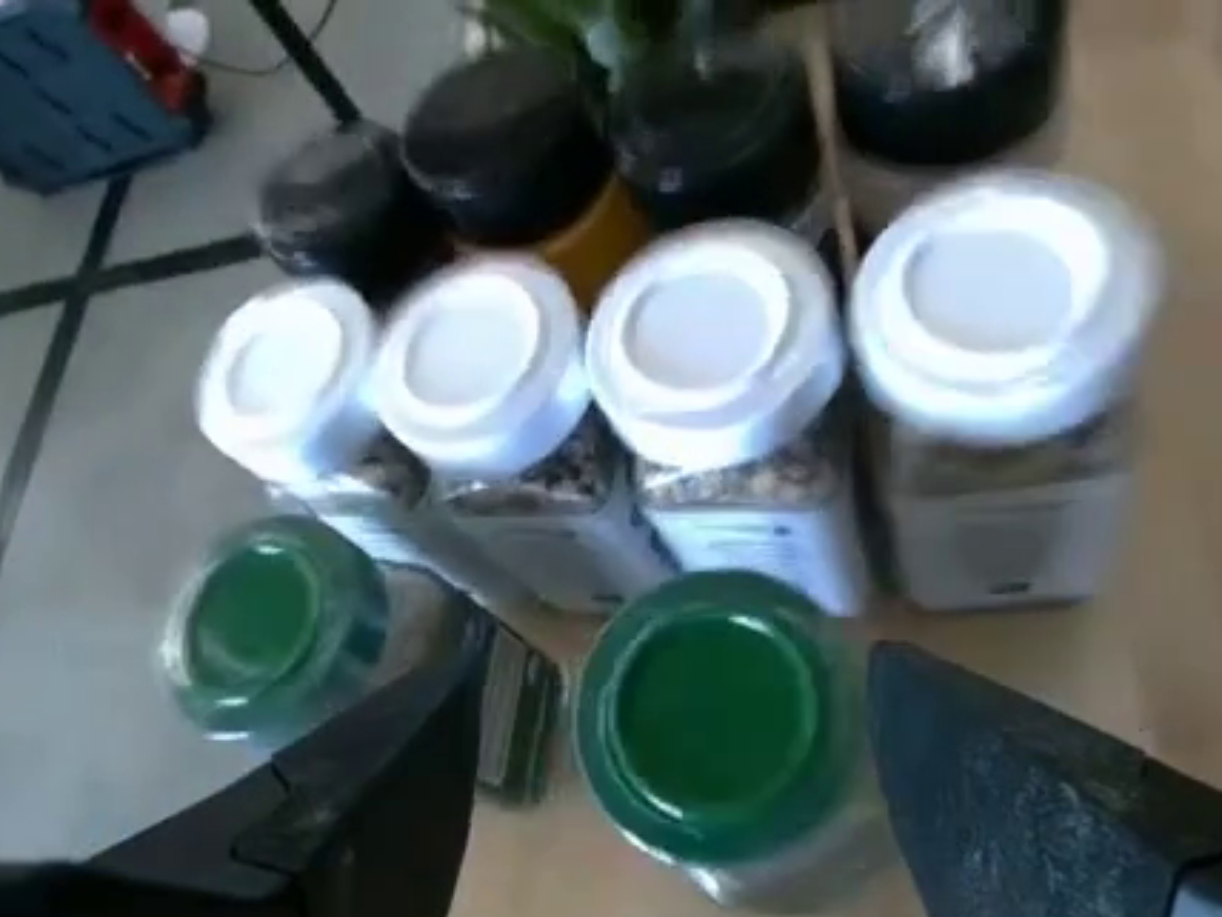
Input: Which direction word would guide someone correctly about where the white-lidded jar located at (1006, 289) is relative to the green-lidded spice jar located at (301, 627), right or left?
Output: right
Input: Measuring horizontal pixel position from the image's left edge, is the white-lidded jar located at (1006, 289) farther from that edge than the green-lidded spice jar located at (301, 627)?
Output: yes
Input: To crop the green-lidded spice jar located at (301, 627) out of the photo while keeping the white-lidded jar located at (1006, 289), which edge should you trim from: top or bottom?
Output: bottom
